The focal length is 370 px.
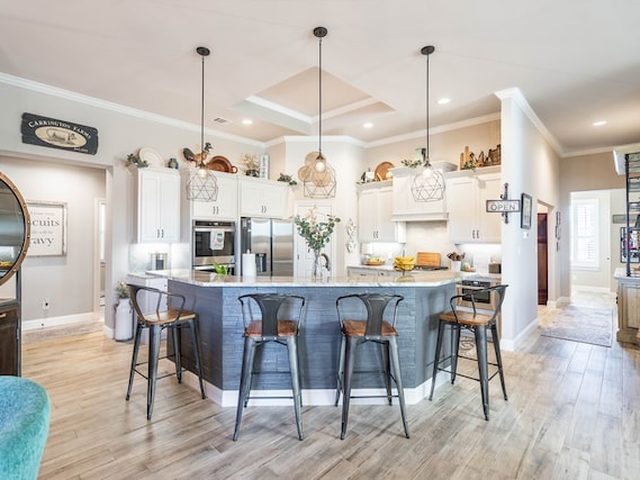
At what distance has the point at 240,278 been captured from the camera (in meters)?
3.12

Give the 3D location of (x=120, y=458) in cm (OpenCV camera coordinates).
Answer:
(-122, 133, 224)

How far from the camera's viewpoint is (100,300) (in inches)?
259

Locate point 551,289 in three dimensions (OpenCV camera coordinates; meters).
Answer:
(4.61, 0.98, 7.37)

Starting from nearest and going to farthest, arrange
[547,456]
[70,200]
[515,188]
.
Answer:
[547,456], [515,188], [70,200]

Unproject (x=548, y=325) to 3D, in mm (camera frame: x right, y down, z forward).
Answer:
(3533, 1322, 5730)

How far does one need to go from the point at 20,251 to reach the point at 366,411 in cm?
309

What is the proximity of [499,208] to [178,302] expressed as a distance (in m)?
3.68

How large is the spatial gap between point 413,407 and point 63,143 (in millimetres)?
4820

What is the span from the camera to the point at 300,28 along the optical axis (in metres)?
3.10

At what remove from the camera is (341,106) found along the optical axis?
5367 mm

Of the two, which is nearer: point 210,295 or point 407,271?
point 210,295

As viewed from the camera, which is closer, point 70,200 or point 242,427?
point 242,427

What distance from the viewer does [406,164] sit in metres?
5.50

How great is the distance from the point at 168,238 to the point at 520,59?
4.65 metres

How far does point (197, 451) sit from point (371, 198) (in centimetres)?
475

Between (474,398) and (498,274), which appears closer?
(474,398)

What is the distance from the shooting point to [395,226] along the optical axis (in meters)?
6.02

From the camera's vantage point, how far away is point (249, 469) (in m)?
2.14

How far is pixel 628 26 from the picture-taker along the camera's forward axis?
10.1 feet

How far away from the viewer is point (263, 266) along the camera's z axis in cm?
568

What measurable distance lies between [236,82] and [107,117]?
77.3 inches

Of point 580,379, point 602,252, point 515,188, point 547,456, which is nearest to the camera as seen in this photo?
point 547,456
